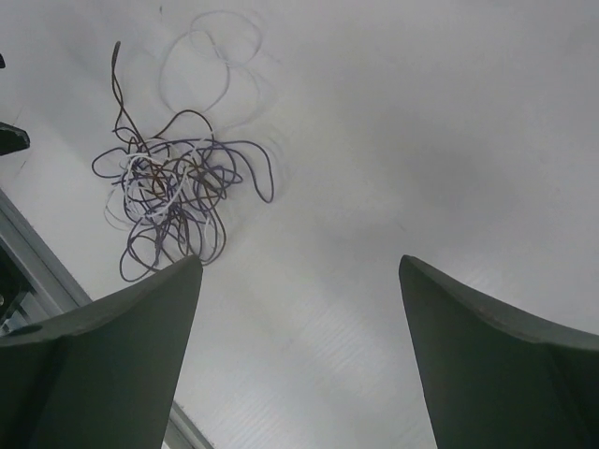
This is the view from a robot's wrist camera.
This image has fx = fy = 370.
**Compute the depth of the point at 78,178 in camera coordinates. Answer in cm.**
37.6 cm

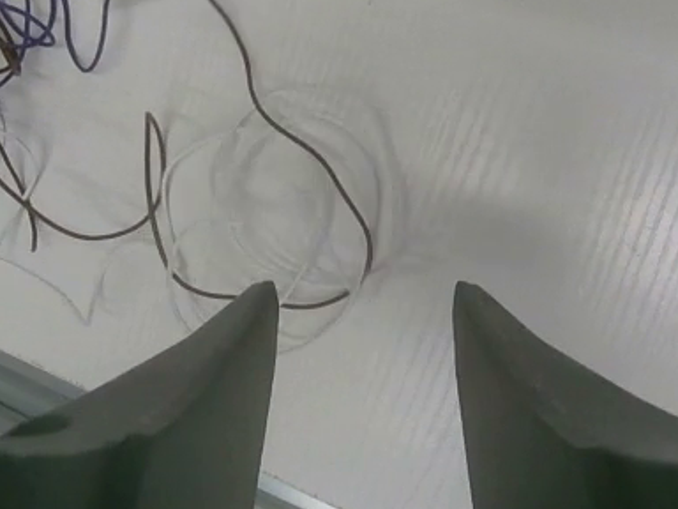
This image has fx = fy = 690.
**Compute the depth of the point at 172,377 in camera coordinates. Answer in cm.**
9.4 cm

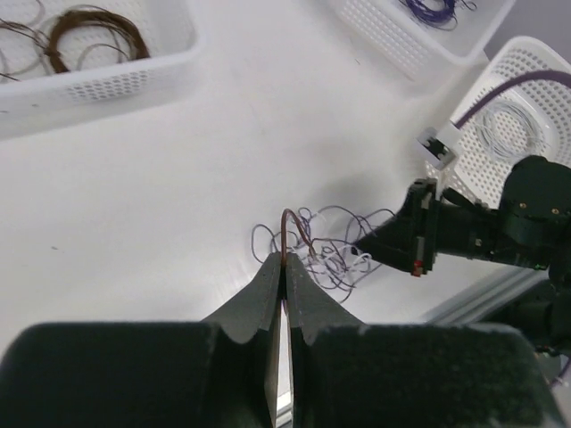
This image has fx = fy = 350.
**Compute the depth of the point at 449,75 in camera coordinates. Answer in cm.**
64.2 cm

